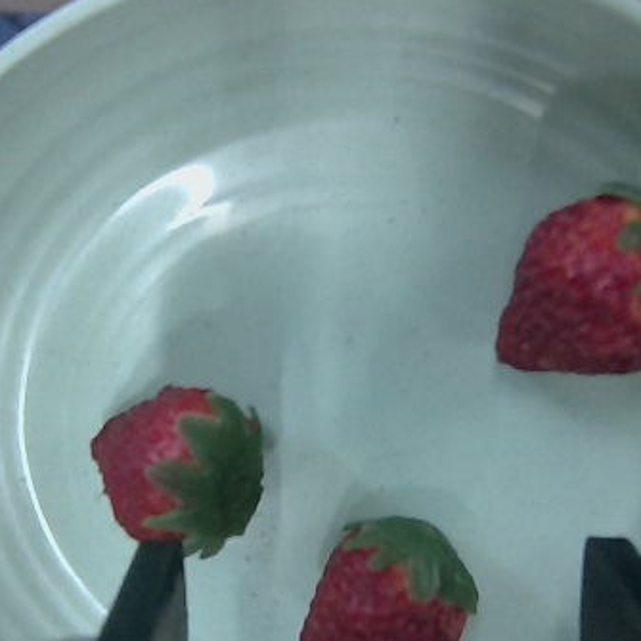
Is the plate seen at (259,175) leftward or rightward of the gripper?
left
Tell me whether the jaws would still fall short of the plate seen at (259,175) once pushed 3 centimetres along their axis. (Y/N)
N.
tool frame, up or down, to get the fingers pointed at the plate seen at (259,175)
Up.
